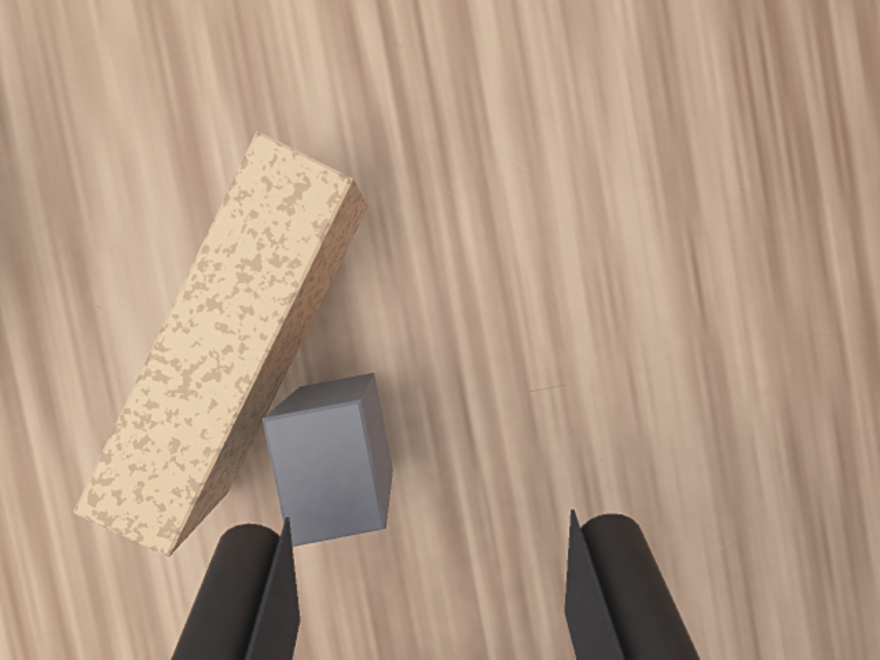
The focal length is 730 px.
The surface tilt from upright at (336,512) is 90°.
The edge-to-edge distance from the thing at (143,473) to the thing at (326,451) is 0.5 cm.
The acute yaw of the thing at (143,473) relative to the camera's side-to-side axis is 64°.
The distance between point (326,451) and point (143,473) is 4.2 cm.
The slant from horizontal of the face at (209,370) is 0°.
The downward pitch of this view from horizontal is 86°.
